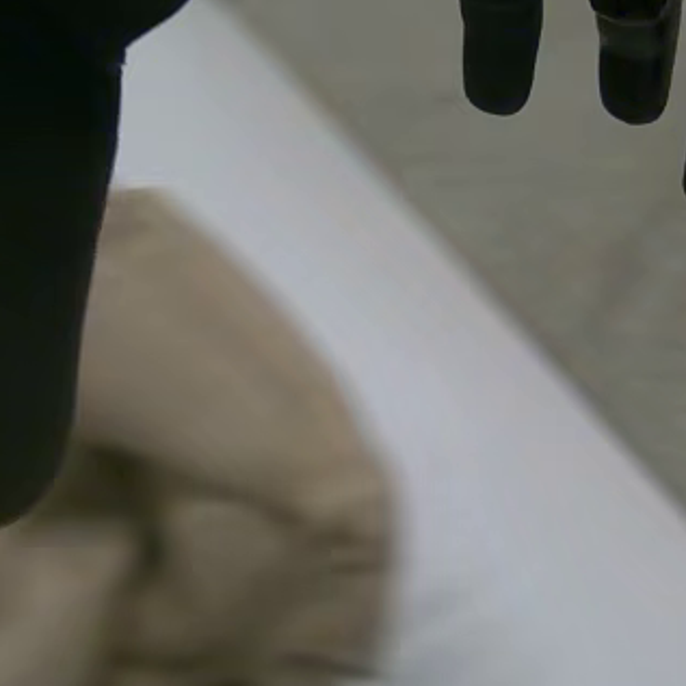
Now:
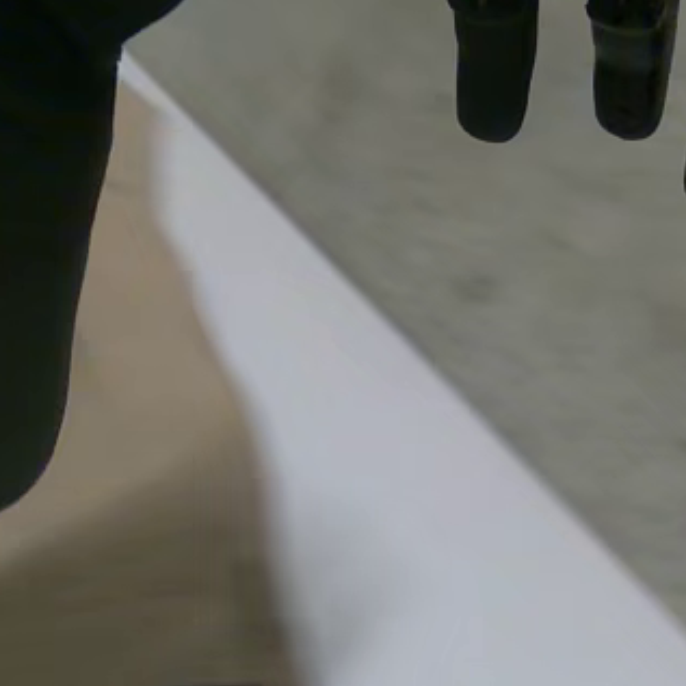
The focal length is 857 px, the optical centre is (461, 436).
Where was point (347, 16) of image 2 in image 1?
[629, 212]
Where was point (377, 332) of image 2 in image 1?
[644, 493]
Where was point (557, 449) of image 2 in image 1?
out of view
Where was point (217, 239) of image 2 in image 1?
[506, 408]
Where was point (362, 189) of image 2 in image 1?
[636, 361]
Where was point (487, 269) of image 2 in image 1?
out of view
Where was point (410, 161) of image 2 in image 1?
[682, 337]
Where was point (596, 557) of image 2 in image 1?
out of view
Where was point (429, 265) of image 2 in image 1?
out of view
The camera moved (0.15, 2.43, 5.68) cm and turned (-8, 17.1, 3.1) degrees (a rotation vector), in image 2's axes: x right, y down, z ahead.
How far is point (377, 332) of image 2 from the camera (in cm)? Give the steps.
Same point in image 1: (644, 493)
Lens distortion: small
Corrected for the turn = (644, 493) rotated by (8, -17.1, -3.1) degrees = (385, 369)
Disparity in y = 369 - 332 = 37 px
Pixels from centre = 369 - 436 = -67 px
Depth = (focal length * move down - pixels from centre * move ahead) / disparity = (857 * 2.43 - (-67) * 5.68) / 37 = (2082.51 - (-380.56)) / 37 = 2463.07 / 37 = 66.6 cm
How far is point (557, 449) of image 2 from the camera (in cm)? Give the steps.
Same point in image 1: out of view, so can't triangulate
Estimated depth: about 67.7 cm
